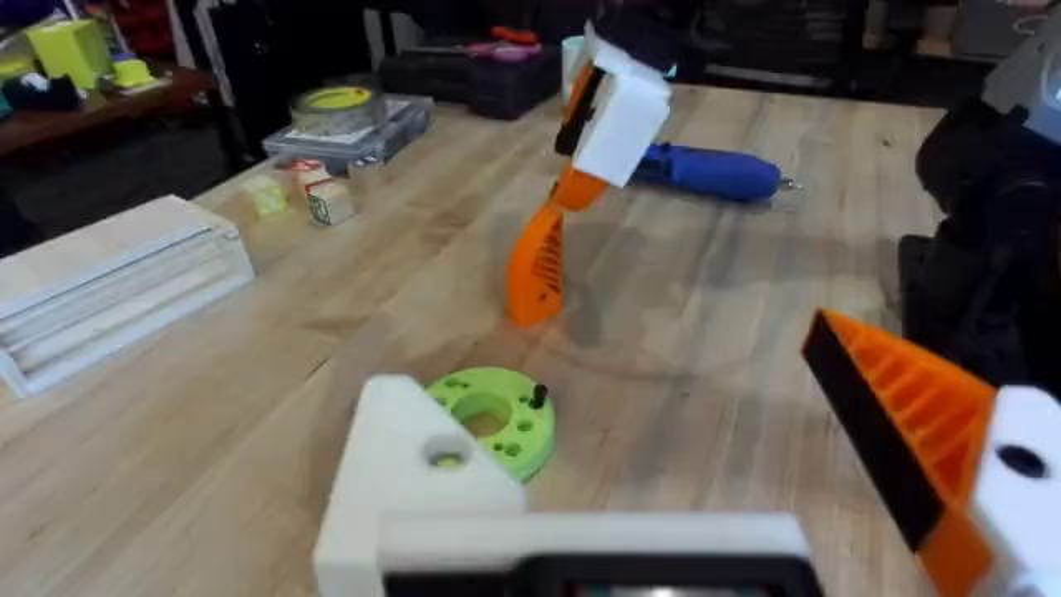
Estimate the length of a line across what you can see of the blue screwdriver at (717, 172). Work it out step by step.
True size ≈ 4.5 cm
Edges: (713, 197), (721, 151)
Size in the image = √((721 - 713)² + (197 - 151)²) = 47 px
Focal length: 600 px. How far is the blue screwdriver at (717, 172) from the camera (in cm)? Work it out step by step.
Distance from the camera = focal length × true size / size in the image = 600 × 4.5 / 47 = 57.4 cm
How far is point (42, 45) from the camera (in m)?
1.304
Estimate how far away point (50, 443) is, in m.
0.386
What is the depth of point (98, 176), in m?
2.782
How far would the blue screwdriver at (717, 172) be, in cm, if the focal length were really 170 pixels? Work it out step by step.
Distance from the camera = focal length × true size / size in the image = 170 × 4.5 / 47 = 16.3 cm
